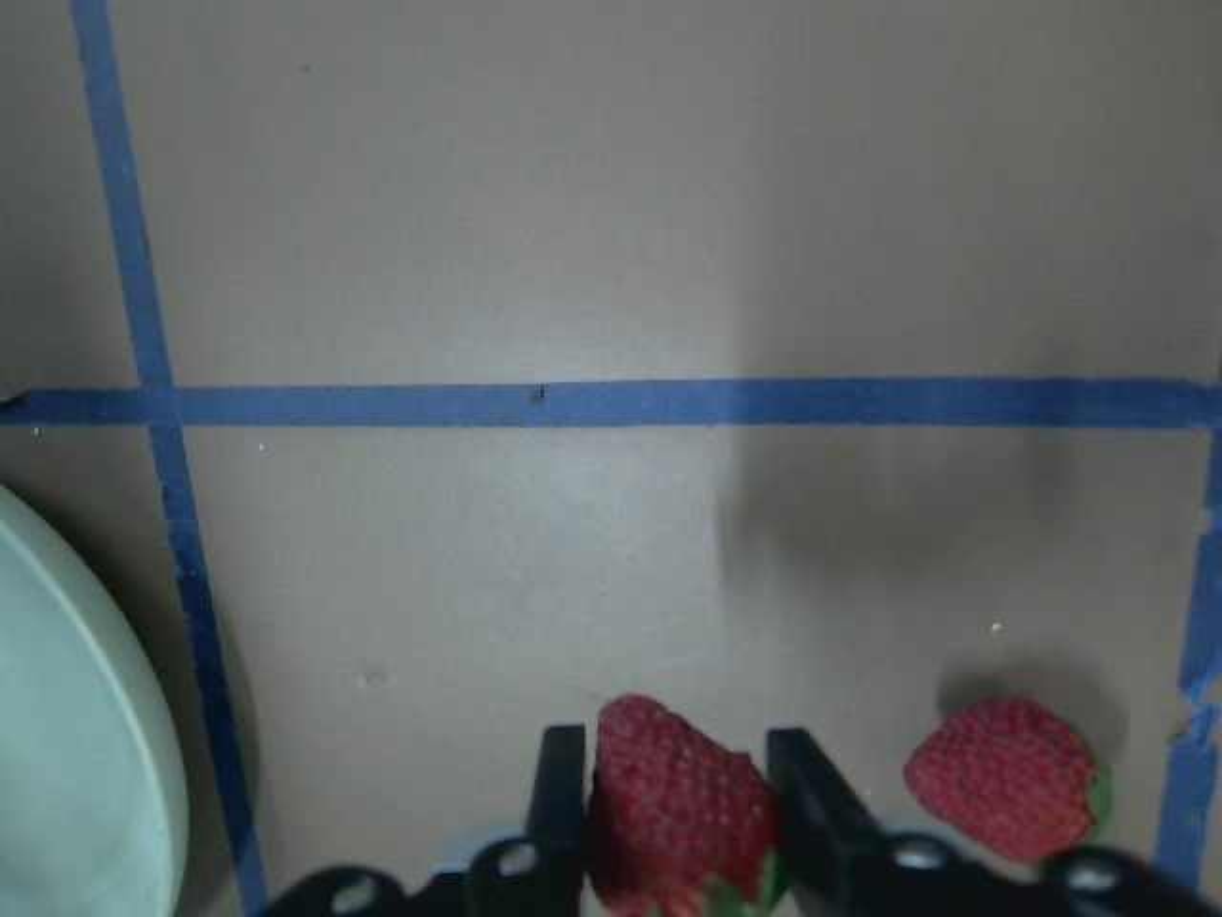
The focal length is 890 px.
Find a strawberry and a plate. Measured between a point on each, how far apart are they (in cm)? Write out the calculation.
Strawberry: at (1007, 772), depth ≈ 16.8 cm
Plate: at (90, 759), depth ≈ 24.9 cm
Gap across the image ≈ 22.4 cm
Depth gap = 24.9 − 16.8 = 8.1 cm
Distance = √(gap across the image² + depth gap²) = √(22.4² + 8.1²) = 23.8 cm
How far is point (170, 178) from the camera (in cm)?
20.2
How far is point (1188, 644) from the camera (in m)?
0.178
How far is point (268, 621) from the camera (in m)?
0.230
